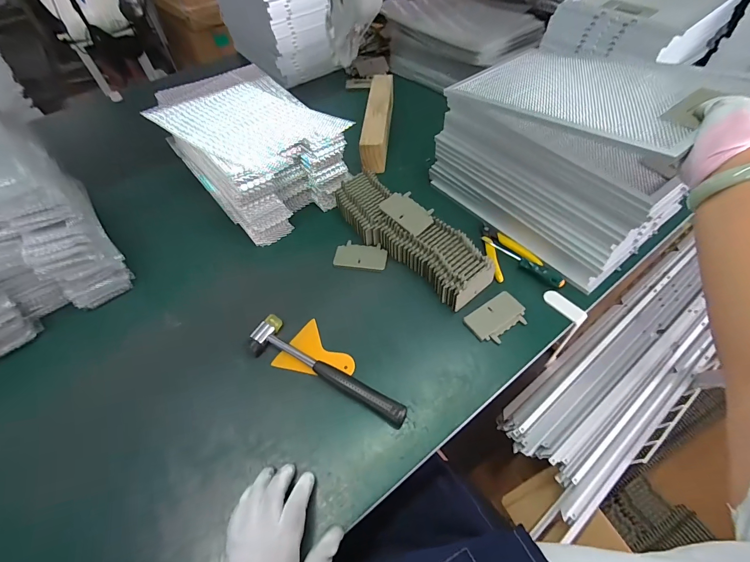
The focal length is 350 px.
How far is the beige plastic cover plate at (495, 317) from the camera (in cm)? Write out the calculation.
Endpoints: (475, 336), (520, 302)
Actual span ≈ 8.1 cm
Span in pixels = √((520 − 475)² + (336 − 302)²) = 56 px
Distance from the camera = focal length × actual span ÷ span in pixels = 350 × 8.1 ÷ 56 = 50.6 cm
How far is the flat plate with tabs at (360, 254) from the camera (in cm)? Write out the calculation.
Endpoints: (335, 252), (387, 258)
Actual span ≈ 8.9 cm
Span in pixels = √((387 − 335)² + (258 − 252)²) = 52 px
Distance from the camera = focal length × actual span ÷ span in pixels = 350 × 8.9 ÷ 52 = 59.9 cm
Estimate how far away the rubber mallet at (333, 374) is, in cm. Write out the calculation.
Endpoints: (254, 328), (399, 428)
Actual span ≈ 23.4 cm
Span in pixels = √((399 − 254)² + (428 − 328)²) = 176 px
Distance from the camera = focal length × actual span ÷ span in pixels = 350 × 23.4 ÷ 176 = 46.5 cm
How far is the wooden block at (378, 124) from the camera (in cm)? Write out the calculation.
Endpoints: (382, 74), (370, 172)
Actual span ≈ 21.2 cm
Span in pixels = √((382 − 370)² + (172 − 74)²) = 99 px
Distance from the camera = focal length × actual span ÷ span in pixels = 350 × 21.2 ÷ 99 = 74.9 cm
